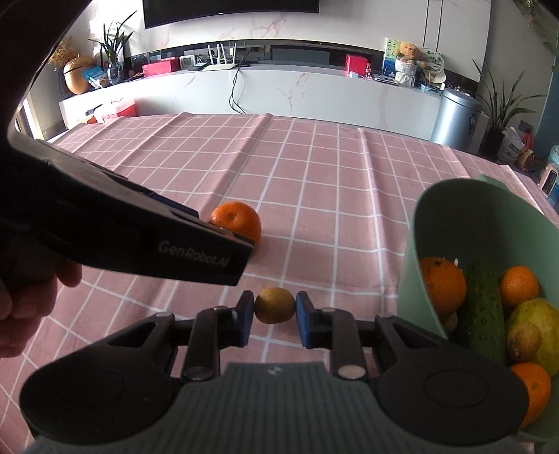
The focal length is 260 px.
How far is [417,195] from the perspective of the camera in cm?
27.7

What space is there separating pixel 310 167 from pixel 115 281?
0.246 m

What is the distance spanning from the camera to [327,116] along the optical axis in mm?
1453

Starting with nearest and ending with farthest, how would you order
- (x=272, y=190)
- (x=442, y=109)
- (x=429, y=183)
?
(x=272, y=190)
(x=429, y=183)
(x=442, y=109)

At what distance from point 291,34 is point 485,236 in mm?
1718

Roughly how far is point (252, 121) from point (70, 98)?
226.6 cm

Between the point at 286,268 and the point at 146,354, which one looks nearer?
the point at 146,354

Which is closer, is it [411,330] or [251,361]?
[411,330]

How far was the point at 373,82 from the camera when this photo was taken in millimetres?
1243

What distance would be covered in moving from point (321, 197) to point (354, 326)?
198mm

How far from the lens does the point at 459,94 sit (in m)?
1.011

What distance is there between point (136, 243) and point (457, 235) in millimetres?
226

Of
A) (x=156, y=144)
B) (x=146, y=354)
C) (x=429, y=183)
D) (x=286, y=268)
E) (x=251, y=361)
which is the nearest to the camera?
(x=146, y=354)

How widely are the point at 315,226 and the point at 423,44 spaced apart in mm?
1781

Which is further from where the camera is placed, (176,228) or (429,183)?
(429,183)

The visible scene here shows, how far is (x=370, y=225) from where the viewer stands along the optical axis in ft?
0.779

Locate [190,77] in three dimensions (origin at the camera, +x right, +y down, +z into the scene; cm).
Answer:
(-54.2, -100.6, 137.8)

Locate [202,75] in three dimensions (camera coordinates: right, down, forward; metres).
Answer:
(-0.458, -0.997, 1.366)

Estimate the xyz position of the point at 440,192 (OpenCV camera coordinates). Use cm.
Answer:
(11.3, -3.0, 15.3)

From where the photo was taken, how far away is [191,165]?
0.313 m

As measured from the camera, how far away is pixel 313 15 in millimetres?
1188

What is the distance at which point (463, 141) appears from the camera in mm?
1103

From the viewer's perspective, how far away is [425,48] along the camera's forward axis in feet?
3.793
